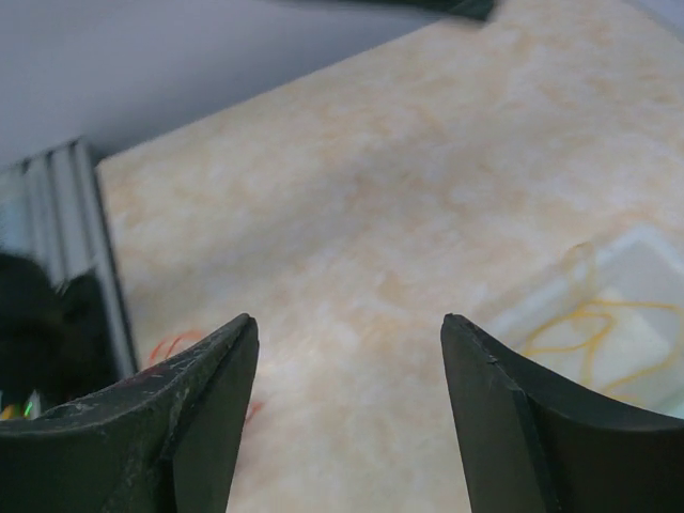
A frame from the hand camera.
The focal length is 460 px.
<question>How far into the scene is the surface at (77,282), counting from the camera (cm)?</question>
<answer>It's roughly 47.8 cm from the lens.</answer>
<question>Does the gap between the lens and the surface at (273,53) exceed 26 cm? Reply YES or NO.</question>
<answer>YES</answer>
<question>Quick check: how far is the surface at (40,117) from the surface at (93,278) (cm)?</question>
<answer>It comes to 22.6 cm.</answer>
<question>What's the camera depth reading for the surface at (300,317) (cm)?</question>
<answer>It's roughly 43.2 cm from the lens.</answer>
